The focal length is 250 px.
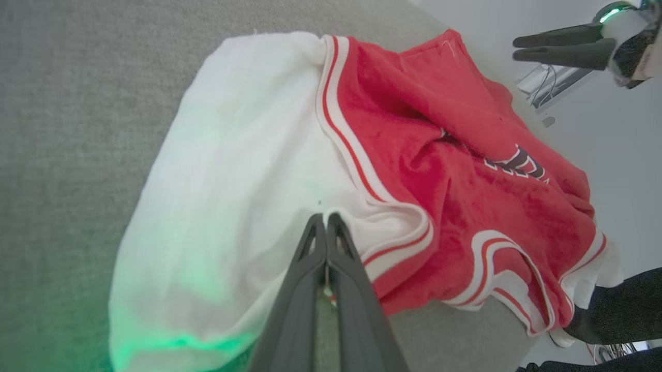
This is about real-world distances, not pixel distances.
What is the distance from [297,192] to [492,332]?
142 mm

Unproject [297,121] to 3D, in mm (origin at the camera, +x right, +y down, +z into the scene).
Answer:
(-15, -25, 114)

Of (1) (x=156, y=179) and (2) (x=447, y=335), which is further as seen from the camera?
(2) (x=447, y=335)

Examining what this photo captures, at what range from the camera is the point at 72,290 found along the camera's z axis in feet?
0.21

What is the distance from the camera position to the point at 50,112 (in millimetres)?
78

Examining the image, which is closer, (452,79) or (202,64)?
(202,64)

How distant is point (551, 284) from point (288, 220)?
19.9 centimetres

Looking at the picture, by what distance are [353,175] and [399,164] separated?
3.4cm

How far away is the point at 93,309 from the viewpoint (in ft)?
0.21

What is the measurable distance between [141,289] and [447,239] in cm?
12.9

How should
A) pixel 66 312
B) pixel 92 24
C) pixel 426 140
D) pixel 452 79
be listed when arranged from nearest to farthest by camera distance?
pixel 66 312, pixel 92 24, pixel 426 140, pixel 452 79

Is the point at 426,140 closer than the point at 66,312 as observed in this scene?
No

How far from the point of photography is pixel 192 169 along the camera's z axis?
87mm

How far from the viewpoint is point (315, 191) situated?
0.10 meters

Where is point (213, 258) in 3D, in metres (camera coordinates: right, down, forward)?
(-0.036, 0.025, 0.077)

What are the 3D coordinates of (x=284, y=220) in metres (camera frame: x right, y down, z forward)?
(-0.017, 0.017, 0.094)

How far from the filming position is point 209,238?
0.260ft

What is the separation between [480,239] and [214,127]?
15.0 cm

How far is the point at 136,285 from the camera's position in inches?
2.71

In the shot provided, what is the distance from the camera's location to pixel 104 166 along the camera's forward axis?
79 mm

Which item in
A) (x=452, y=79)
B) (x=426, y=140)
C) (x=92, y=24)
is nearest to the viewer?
(x=92, y=24)

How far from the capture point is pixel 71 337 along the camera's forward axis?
6.1 centimetres

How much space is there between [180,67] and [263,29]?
0.06 metres
